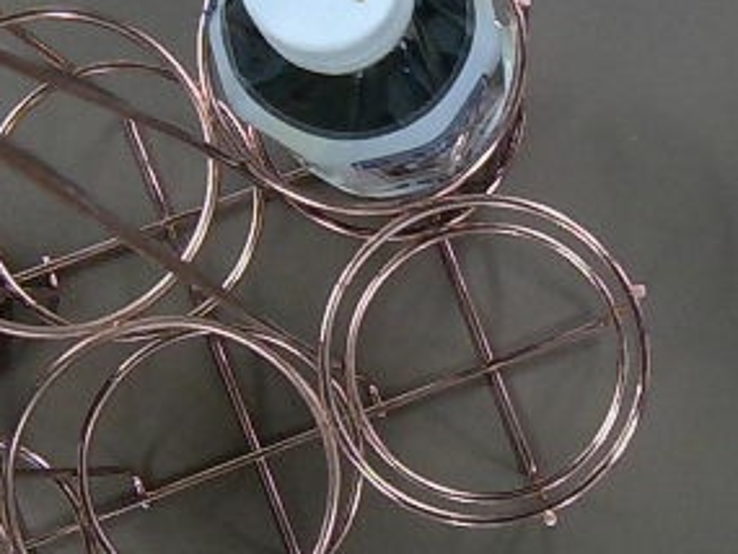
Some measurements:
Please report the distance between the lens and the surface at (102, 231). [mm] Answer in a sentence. In this image, the depth of the surface at (102, 231) is roughly 447 millimetres.
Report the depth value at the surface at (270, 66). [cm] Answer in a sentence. In camera coordinates, the surface at (270, 66) has a depth of 25.4 centimetres.
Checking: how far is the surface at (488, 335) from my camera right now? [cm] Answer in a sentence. In camera coordinates, the surface at (488, 335) has a depth of 42.8 centimetres.
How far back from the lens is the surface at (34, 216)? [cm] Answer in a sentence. Along the camera's viewing axis, the surface at (34, 216) is 45.0 centimetres out.
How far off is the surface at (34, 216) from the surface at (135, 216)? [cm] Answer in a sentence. The distance from the surface at (135, 216) to the surface at (34, 216) is 3.6 centimetres.
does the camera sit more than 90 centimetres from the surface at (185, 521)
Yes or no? No
